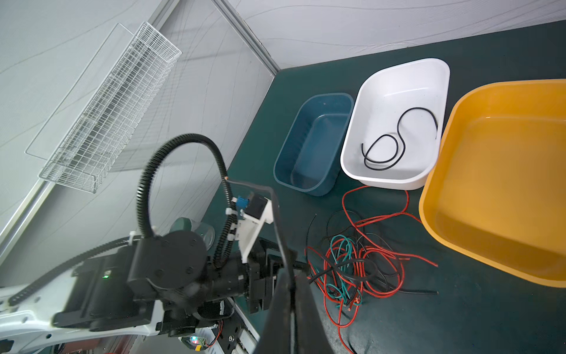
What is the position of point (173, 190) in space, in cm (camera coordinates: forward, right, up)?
(68.4, -41.1, -6.3)

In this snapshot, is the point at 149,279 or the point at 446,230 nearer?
the point at 149,279

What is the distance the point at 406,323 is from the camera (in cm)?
29.9

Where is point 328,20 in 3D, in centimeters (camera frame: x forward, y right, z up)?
(55.8, 10.3, 39.7)

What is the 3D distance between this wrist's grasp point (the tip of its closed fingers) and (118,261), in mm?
229

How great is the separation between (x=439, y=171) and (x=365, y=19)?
420 millimetres

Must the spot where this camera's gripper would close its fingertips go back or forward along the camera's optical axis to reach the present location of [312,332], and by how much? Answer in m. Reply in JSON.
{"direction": "back", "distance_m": 0.034}

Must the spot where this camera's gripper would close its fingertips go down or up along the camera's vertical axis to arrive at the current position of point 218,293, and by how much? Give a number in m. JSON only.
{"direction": "down", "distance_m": 0.106}

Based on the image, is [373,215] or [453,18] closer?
[373,215]

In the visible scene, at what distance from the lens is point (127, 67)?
1.732ft

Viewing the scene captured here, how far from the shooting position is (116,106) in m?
0.53

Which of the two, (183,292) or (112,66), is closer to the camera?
(183,292)

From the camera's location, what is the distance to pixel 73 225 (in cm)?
53.1

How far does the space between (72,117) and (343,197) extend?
2.254 ft

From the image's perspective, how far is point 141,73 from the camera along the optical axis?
0.55 m

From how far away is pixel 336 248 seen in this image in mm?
395

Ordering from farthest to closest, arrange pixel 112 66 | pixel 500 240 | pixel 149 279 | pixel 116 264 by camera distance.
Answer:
pixel 112 66 → pixel 500 240 → pixel 116 264 → pixel 149 279

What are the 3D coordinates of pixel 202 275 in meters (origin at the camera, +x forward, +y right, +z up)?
(0.219, -0.100, -0.109)

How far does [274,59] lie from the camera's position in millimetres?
824

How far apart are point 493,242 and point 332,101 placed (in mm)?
398

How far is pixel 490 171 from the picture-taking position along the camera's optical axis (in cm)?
31.0

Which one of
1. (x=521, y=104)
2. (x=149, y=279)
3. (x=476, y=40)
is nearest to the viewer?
(x=149, y=279)

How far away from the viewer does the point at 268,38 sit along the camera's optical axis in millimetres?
733

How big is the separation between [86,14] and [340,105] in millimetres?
653

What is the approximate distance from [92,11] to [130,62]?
0.380 ft

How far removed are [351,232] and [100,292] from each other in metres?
0.37

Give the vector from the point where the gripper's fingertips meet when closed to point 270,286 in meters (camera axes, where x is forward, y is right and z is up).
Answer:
(0.181, -0.029, -0.101)
